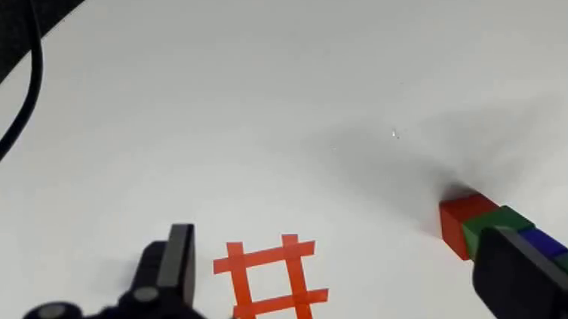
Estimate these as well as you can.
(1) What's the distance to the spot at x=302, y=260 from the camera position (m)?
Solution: That's 0.601m.
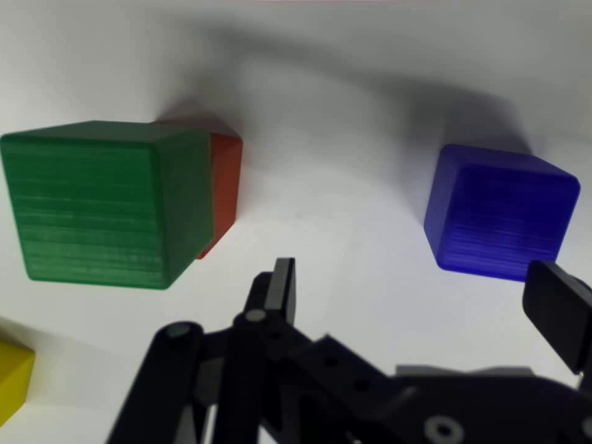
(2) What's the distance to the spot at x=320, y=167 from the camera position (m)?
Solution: That's 0.226m.
